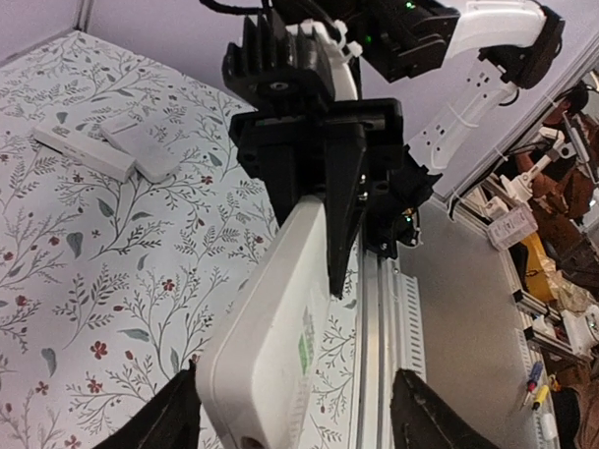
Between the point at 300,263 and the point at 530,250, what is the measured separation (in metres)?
1.320

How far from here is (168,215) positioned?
394 mm

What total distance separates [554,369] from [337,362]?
774mm

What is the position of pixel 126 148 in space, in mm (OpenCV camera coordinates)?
(-230, -100, 398)

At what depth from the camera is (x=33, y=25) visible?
17.17 inches

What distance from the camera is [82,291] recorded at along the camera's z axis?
0.282 m

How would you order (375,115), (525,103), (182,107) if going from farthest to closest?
1. (525,103)
2. (182,107)
3. (375,115)

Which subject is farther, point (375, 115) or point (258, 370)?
point (375, 115)

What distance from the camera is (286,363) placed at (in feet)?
0.292

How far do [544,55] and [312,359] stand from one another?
1.435 feet

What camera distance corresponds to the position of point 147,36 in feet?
2.014

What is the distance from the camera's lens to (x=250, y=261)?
1.356ft

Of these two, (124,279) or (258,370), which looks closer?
(258,370)

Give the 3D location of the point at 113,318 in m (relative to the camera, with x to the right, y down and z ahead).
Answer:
(-0.181, 0.093, 0.284)

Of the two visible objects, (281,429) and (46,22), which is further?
(46,22)

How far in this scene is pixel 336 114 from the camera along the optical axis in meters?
0.179

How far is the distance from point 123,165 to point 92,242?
0.108 meters

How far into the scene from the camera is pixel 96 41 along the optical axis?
1.796 feet

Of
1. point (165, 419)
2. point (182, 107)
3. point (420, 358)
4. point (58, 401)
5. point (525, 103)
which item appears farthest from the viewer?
point (525, 103)

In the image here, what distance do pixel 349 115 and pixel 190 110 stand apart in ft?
1.484

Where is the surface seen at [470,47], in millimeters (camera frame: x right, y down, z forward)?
(167, -171, 266)

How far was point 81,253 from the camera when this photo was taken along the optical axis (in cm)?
30.4

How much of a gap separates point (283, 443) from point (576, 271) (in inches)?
147.61
